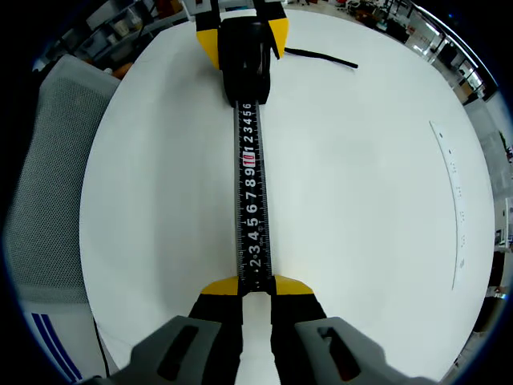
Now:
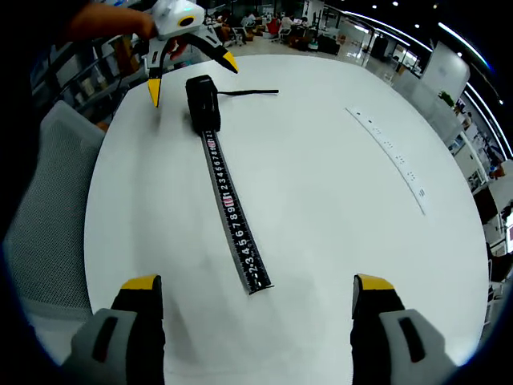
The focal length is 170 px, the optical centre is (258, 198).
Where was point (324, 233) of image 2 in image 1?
[356, 305]
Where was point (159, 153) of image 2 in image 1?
[171, 122]
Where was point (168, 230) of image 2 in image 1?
[164, 248]
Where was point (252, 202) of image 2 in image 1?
[286, 244]
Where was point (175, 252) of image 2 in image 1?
[170, 278]
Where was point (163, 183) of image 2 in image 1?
[167, 173]
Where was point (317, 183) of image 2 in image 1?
[380, 234]
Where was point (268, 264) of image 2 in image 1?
hidden
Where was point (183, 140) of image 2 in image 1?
[209, 108]
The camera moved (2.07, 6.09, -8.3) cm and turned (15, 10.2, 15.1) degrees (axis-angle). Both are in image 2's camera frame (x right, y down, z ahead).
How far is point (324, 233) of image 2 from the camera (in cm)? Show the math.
Same point in image 1: (356, 305)
Lens distortion: too large to triangulate
Depth by eye ≈ 18.9 cm
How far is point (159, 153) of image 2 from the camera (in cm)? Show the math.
Same point in image 1: (171, 122)
Lens distortion: too large to triangulate
Depth by eye ≈ 23.8 cm
